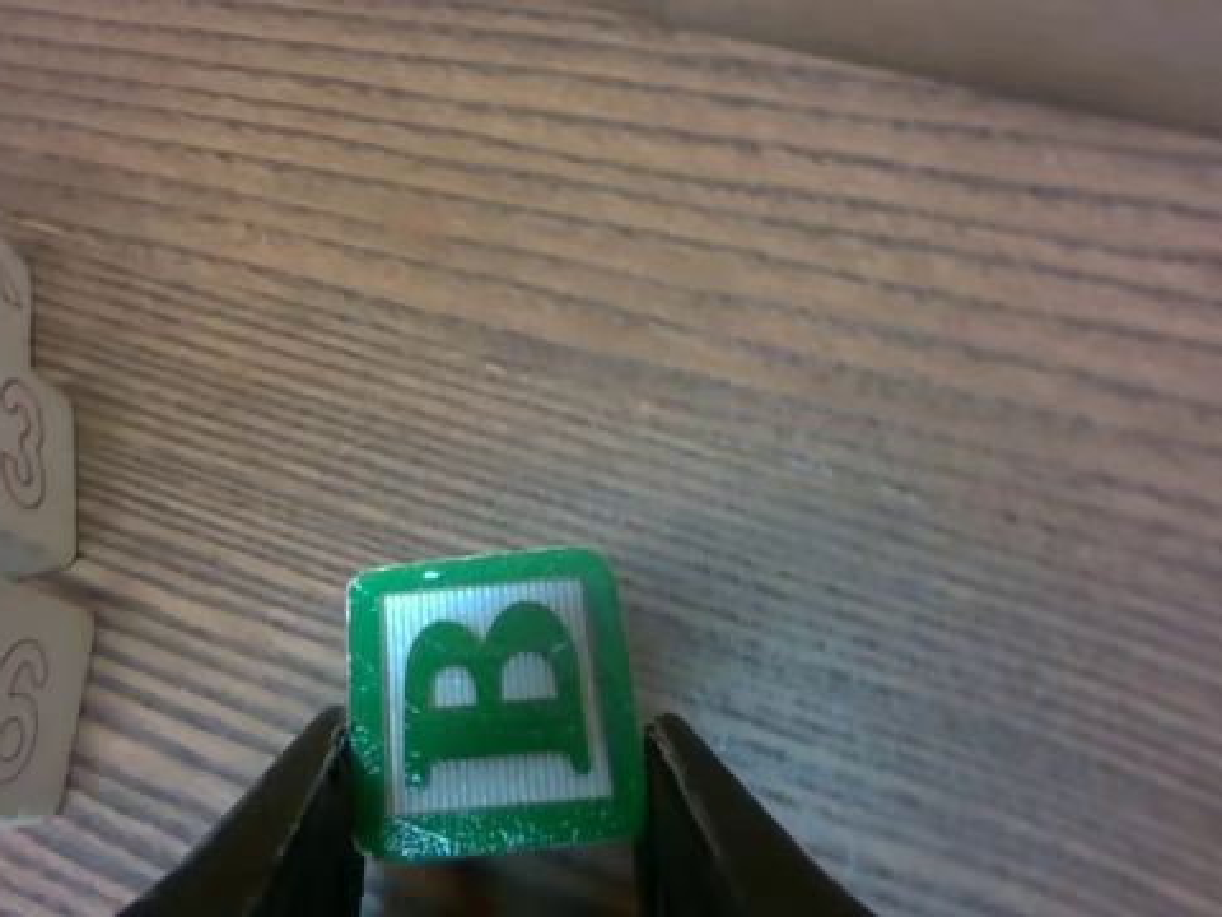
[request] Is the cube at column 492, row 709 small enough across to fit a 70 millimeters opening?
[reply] Yes.
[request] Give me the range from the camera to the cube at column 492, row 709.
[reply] 3.3 inches.
